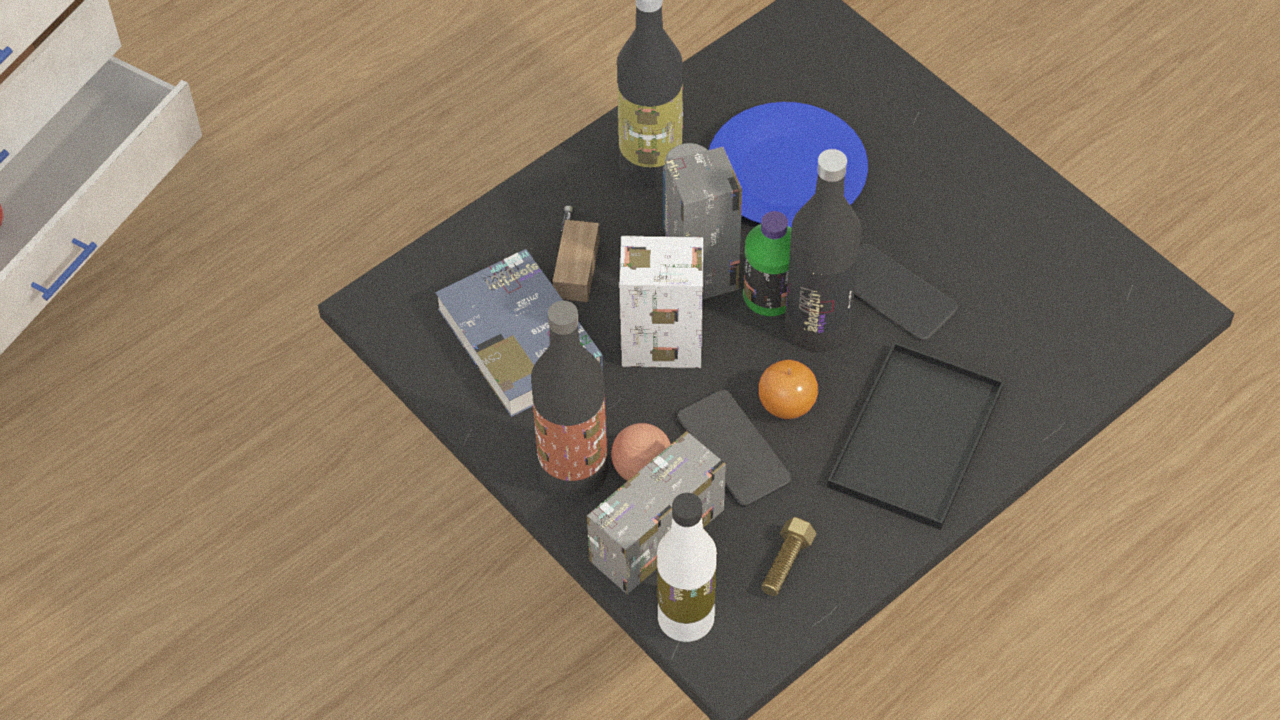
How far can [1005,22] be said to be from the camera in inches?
146.71

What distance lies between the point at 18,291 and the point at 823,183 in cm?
131.3

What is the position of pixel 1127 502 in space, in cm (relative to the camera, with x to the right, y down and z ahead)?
(68.6, 20.1, 321.2)

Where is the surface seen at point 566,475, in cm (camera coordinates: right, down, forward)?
(-8.0, 12.5, 247.6)

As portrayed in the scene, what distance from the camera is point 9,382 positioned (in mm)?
3349

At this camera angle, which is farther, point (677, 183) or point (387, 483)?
point (387, 483)

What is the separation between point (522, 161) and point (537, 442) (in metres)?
1.18

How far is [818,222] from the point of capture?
8.043 feet

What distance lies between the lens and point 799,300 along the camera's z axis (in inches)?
100.64

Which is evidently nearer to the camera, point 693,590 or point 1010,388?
point 693,590

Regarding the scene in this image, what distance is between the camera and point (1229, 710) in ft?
9.94

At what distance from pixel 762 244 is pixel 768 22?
45.7 cm

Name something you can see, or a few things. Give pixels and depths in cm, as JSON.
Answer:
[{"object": "ball", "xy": [637, 448], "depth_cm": 247.8}, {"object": "phone", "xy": [900, 295], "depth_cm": 265.8}]

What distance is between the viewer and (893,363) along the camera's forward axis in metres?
2.61

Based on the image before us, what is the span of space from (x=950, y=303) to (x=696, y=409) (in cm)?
33.0

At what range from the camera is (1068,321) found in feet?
8.68

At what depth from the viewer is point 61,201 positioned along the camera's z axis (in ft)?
11.03

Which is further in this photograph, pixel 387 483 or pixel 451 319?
pixel 387 483
